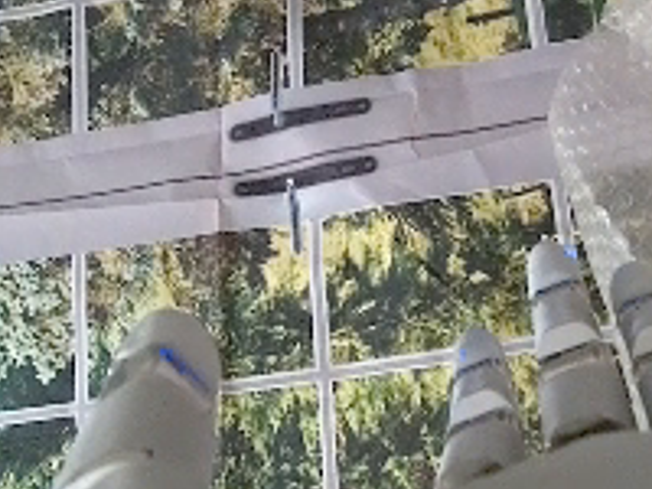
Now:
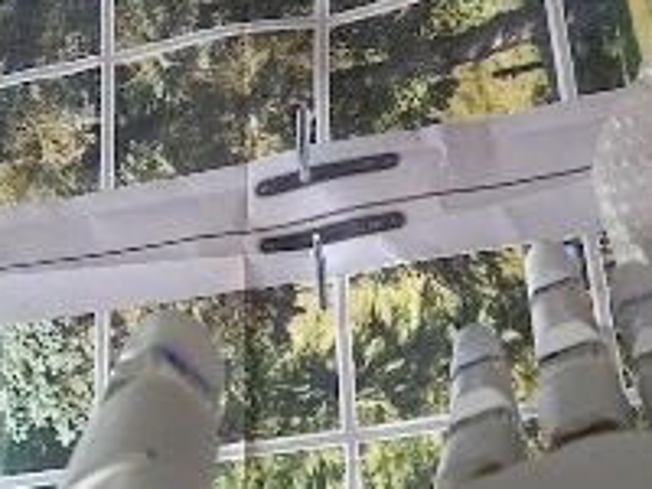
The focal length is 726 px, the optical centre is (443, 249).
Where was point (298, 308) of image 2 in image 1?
[272, 250]
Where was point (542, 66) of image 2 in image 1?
[513, 13]
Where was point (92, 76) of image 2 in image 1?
[62, 18]
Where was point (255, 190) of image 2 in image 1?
[229, 135]
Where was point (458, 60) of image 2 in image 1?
[430, 5]
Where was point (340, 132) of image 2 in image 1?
[313, 76]
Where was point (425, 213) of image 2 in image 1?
[397, 158]
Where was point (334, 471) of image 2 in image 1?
[308, 407]
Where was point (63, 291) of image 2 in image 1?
[39, 234]
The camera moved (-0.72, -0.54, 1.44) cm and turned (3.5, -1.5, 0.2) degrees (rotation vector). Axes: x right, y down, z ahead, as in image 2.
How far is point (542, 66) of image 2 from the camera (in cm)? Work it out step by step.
Match in image 1: (513, 13)
Lens distortion: small, but non-square pixels can throw off triangulation
Depth ≈ 57.8 cm
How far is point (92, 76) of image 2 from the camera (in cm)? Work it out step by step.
Match in image 1: (62, 18)
Lens distortion: small, but non-square pixels can throw off triangulation
Depth ≈ 65.0 cm
